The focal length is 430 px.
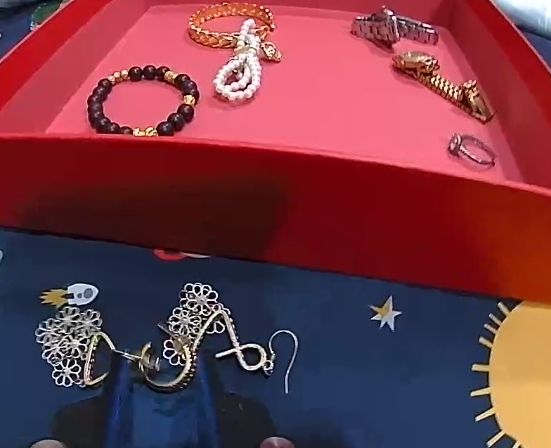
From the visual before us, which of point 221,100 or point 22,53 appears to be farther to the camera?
point 221,100

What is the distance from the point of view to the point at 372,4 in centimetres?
28.6

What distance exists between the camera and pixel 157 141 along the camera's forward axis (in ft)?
0.36

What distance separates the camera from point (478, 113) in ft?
0.69

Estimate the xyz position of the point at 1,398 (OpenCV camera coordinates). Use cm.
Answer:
(-8.5, 5.6, 11.0)

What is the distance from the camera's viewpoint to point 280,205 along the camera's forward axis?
0.12m

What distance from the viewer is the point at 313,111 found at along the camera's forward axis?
0.21 m

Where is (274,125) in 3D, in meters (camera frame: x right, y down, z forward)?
(0.001, -0.045, 0.199)

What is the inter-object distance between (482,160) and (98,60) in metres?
0.22

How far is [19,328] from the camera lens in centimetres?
12.6

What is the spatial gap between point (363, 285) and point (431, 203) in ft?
0.13

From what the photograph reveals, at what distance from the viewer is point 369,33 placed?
10.35 inches

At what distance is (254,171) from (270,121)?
0.305ft

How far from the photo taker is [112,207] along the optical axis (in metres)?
0.13

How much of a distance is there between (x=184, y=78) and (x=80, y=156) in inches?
4.50

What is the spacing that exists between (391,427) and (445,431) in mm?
18

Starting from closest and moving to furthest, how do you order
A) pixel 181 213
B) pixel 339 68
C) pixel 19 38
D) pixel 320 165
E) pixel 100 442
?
pixel 100 442 → pixel 320 165 → pixel 181 213 → pixel 339 68 → pixel 19 38

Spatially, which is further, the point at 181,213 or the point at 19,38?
the point at 19,38

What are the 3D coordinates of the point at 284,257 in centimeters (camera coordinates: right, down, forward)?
(0.3, 1.1, 14.1)

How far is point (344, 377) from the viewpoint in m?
0.12

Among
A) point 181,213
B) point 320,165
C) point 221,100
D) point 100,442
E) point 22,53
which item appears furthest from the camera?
point 221,100

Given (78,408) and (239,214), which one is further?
(239,214)

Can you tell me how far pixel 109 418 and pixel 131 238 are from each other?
0.08m
